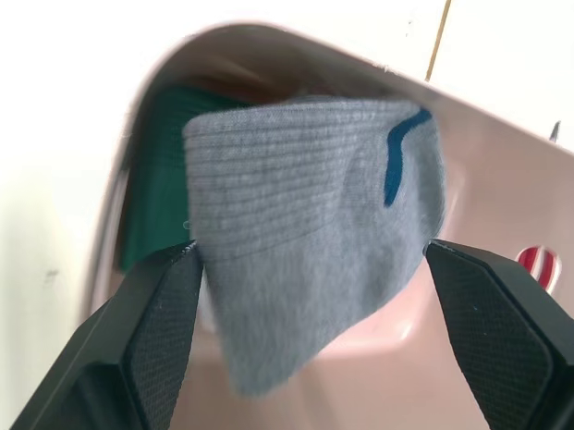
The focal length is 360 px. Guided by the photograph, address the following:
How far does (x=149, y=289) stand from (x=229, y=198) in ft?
0.10

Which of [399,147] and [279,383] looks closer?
[279,383]

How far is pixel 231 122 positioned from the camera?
8.5cm

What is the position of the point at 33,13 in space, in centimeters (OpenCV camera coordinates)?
(-9.5, -7.6, 13.3)

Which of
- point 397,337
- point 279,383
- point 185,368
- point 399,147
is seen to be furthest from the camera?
point 397,337

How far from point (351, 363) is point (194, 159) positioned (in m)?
0.18

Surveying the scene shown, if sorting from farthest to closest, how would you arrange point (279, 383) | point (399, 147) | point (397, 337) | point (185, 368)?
point (397, 337)
point (399, 147)
point (279, 383)
point (185, 368)

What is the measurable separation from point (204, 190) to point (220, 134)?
0.56 inches

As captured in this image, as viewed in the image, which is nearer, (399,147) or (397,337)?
(399,147)

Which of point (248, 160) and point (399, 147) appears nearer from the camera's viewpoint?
point (248, 160)

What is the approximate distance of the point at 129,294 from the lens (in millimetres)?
69

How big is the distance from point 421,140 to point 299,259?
0.07m

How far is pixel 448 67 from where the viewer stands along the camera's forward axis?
0.22 meters

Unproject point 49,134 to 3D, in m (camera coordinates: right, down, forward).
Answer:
(-0.098, -0.033, 0.146)

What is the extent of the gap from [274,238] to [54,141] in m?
0.11

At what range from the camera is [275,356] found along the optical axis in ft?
0.35

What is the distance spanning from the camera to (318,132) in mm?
97

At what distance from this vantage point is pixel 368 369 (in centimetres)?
22.4

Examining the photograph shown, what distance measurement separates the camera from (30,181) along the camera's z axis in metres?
0.15

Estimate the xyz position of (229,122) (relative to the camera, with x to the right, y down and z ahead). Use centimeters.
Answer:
(-1.4, -2.2, 8.5)

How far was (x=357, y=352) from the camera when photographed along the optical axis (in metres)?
0.24

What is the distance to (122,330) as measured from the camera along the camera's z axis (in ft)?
0.20
